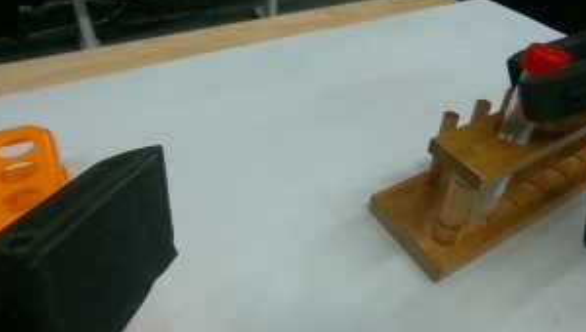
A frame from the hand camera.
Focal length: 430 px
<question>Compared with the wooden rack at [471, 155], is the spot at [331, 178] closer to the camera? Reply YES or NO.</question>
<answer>NO.</answer>
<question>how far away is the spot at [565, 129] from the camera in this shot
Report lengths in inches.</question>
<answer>Approximately 8.6 in.</answer>
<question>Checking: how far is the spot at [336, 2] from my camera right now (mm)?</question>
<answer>Approximately 2179 mm.</answer>
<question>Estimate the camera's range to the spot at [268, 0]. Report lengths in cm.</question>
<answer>Approximately 184.9 cm.</answer>
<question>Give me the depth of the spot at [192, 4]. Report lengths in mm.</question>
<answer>Approximately 2064 mm.</answer>
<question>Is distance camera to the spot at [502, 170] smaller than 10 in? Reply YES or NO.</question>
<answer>YES.</answer>
